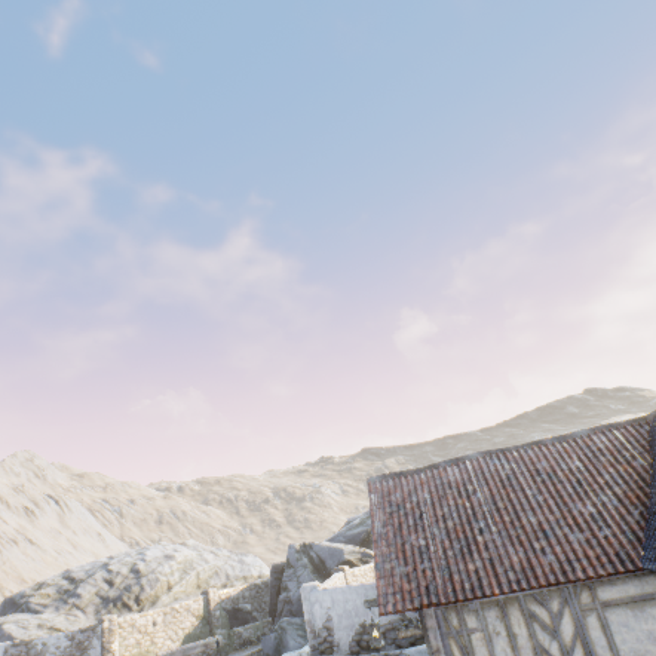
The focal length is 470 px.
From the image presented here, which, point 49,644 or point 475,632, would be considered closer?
point 475,632

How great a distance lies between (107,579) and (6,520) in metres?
45.3

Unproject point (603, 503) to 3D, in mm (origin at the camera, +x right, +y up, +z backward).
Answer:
(6310, -4091, -10889)

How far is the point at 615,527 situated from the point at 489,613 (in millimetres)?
3347

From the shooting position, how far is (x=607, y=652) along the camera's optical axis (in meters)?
9.05

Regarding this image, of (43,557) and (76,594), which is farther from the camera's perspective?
(43,557)

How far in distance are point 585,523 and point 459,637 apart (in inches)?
149

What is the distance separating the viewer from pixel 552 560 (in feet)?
32.7

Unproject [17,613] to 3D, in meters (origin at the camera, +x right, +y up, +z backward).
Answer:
(-18.80, -17.36, -27.40)

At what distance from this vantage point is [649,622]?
29.8ft

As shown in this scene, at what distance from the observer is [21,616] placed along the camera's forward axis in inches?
1003

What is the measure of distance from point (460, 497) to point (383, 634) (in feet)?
22.4

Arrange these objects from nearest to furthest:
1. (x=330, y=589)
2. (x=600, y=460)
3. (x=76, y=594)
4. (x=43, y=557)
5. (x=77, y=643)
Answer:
(x=600, y=460)
(x=330, y=589)
(x=77, y=643)
(x=76, y=594)
(x=43, y=557)

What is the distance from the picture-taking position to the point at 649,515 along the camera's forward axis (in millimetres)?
10130

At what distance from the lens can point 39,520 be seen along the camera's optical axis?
75.1m

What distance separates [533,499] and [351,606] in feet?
27.2

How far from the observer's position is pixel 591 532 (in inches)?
407

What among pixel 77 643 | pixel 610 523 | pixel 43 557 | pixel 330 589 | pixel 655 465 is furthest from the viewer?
pixel 43 557

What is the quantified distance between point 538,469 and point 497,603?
3851 mm

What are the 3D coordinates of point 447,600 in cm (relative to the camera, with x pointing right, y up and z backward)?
(251, -580, -983)

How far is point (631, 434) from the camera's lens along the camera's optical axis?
1257 centimetres

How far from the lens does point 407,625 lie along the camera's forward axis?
15.3m

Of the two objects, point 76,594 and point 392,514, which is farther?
point 76,594
